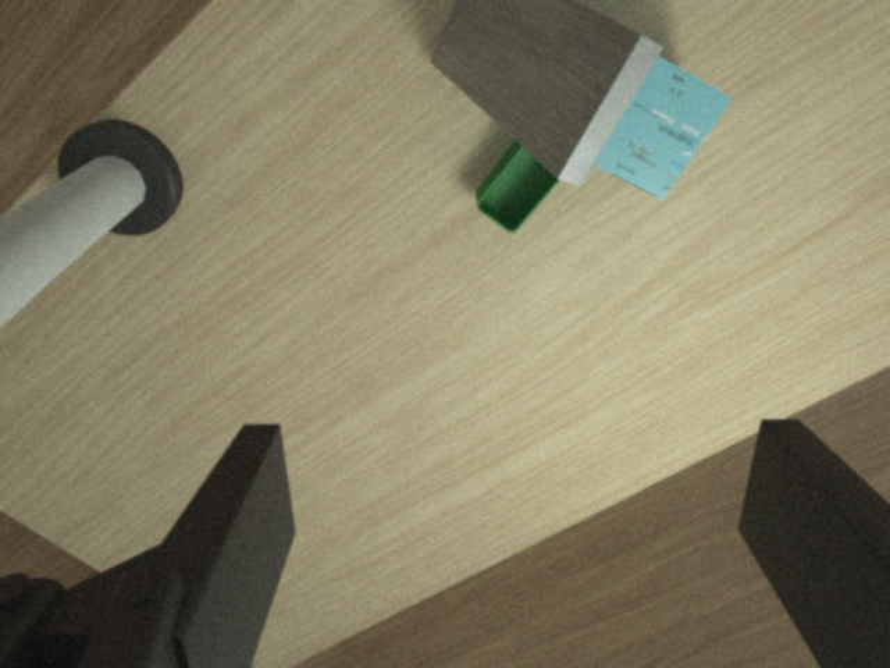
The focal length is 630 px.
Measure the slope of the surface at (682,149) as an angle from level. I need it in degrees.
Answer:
0 degrees
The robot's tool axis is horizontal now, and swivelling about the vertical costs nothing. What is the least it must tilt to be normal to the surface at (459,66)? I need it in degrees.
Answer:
26 degrees
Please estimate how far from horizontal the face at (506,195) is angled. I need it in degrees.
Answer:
0 degrees
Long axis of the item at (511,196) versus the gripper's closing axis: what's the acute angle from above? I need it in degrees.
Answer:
52 degrees
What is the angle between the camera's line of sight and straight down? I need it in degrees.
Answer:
31 degrees
